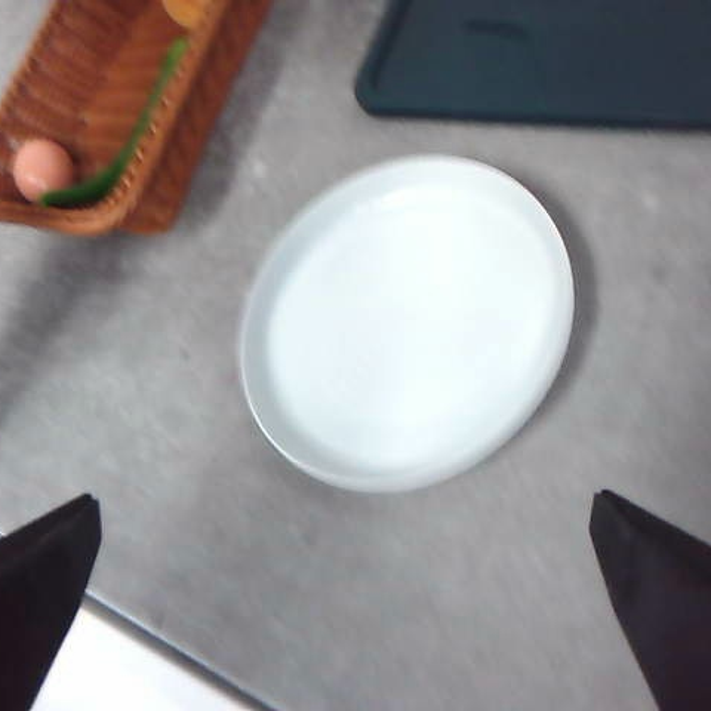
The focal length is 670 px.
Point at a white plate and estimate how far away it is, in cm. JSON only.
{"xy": [411, 311], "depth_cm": 36.0}
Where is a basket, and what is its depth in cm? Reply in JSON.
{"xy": [77, 92], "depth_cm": 55.9}
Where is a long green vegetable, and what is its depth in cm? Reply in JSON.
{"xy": [94, 188], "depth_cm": 46.8}
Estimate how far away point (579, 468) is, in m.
0.298
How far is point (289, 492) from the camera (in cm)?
36.2
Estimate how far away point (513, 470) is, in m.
0.311
